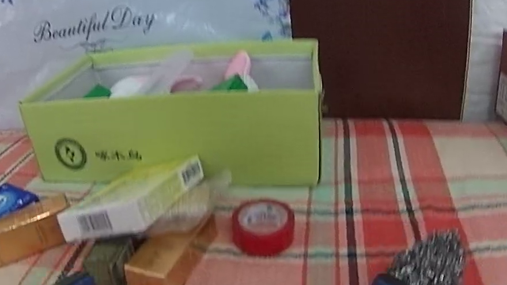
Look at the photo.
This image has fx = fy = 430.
> How broad is the tape roll at column 263, row 227, in centimetres?
I'd estimate 4.5cm.
> Which of these is closer to the viewer: the tape roll at column 263, row 227 or the scourer at column 430, row 265?
The scourer is closer.
